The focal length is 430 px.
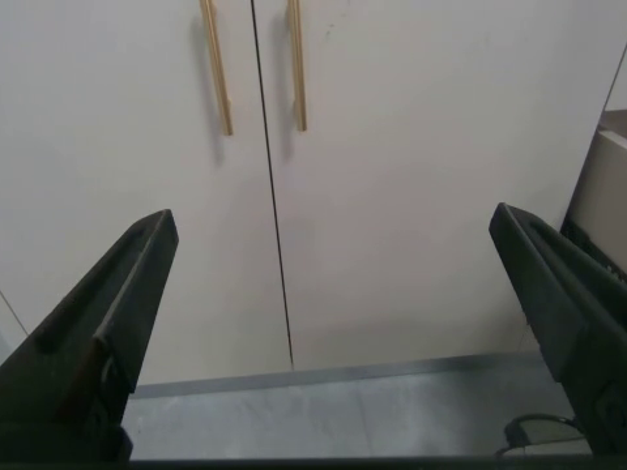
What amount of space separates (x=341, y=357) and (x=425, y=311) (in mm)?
157

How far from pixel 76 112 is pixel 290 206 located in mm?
250

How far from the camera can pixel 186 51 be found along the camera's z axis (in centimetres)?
40.8

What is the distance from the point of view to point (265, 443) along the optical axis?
2.369 feet

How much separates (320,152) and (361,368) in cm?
45.3

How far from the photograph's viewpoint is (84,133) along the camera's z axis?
44.5 cm

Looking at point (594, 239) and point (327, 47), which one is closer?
point (327, 47)

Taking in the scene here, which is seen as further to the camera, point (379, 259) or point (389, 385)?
point (389, 385)

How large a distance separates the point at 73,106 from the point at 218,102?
151mm

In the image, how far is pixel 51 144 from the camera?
44.8cm

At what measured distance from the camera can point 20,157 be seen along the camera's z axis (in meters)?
0.454

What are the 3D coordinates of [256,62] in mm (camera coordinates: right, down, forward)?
(-56, -171, 421)

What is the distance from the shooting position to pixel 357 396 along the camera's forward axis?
2.540ft

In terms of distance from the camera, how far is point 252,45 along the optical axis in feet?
1.346

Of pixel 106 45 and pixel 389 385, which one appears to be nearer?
pixel 106 45

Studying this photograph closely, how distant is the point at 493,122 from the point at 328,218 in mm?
218

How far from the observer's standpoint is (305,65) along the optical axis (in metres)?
0.427

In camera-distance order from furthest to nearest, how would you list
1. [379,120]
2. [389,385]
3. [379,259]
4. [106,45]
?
[389,385]
[379,259]
[379,120]
[106,45]

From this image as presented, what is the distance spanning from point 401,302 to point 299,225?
0.211 m

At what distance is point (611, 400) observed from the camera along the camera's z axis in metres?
0.078

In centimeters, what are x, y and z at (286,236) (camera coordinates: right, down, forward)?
(-3.5, 0.2, 54.8)

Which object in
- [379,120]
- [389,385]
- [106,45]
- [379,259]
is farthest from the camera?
[389,385]

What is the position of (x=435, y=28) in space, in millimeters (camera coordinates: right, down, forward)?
(118, -202, 419)
